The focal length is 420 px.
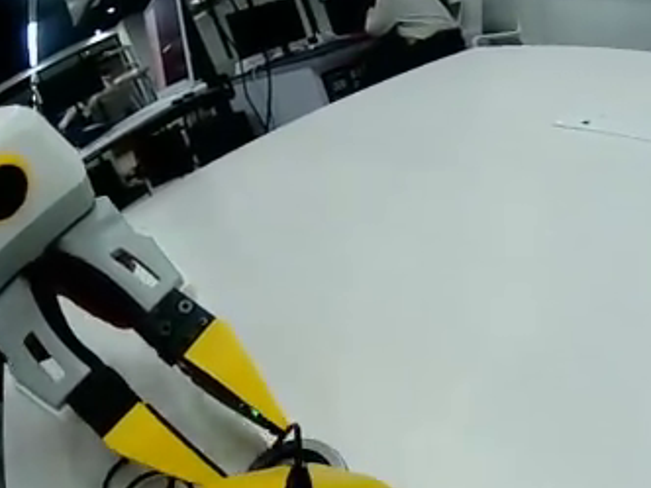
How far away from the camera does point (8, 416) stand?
230mm

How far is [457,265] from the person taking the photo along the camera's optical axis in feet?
0.80

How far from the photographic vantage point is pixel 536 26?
71.83 inches

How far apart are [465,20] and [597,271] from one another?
241.6 cm

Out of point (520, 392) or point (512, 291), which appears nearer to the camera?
point (520, 392)

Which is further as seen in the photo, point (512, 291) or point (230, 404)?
point (512, 291)

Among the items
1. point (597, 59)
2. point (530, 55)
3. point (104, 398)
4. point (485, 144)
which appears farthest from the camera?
point (530, 55)

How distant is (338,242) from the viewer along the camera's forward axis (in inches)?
12.21

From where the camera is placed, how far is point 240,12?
2.32m

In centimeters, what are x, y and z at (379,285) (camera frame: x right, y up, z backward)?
(3.3, -2.5, -25.1)

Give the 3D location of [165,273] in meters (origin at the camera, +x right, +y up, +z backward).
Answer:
(-0.065, -0.012, -0.161)

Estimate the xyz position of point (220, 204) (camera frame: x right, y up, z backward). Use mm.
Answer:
(-117, 45, -458)

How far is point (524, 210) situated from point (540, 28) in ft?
7.16

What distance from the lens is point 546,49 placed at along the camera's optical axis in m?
0.78

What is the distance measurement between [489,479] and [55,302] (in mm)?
195

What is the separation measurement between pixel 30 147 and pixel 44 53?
507.4 centimetres

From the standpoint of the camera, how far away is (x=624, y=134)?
333mm

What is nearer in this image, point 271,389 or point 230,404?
point 230,404

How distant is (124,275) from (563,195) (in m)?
0.29

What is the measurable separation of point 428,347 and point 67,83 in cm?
400.8

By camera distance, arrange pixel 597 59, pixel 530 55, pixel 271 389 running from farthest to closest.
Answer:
pixel 530 55, pixel 597 59, pixel 271 389

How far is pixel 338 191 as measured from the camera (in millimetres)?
390

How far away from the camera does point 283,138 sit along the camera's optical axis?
2.083 ft
